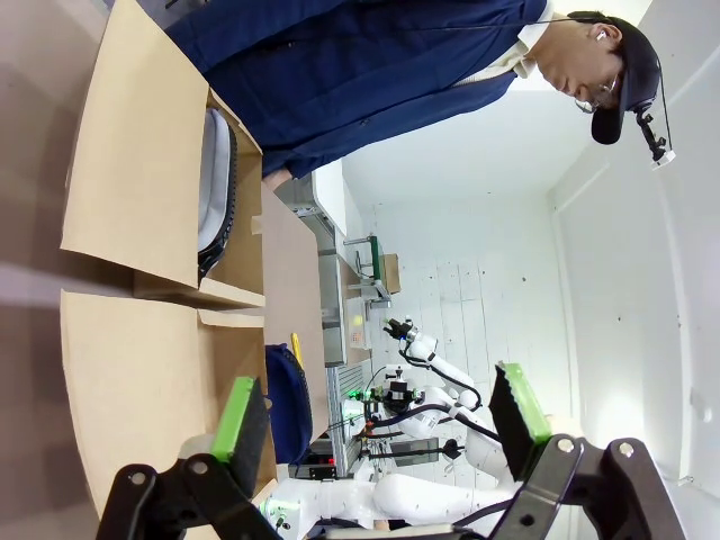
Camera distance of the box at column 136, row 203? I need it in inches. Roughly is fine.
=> 11 in.
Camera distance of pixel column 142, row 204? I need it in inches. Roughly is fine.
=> 11 in.
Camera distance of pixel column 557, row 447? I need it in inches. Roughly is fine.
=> 4 in.
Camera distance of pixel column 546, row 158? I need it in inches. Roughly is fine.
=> 122 in.
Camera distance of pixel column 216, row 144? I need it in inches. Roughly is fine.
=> 17 in.
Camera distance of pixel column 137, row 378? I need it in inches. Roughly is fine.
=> 10 in.
